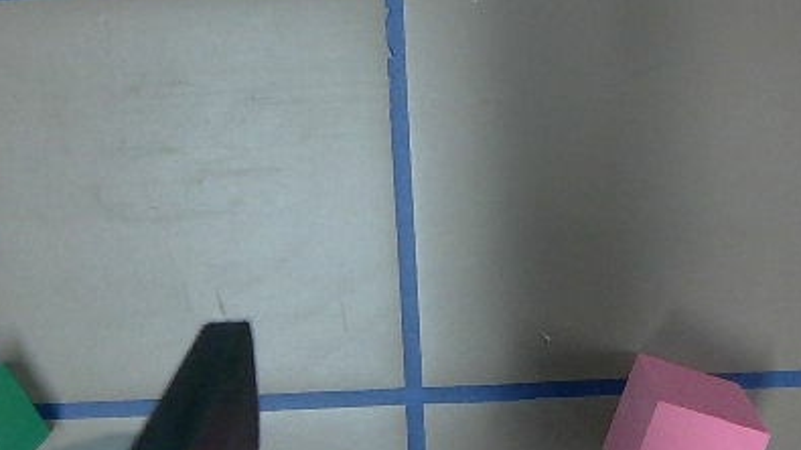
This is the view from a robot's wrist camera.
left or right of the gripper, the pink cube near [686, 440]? right
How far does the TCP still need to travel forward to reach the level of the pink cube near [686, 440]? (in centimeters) 27.8cm
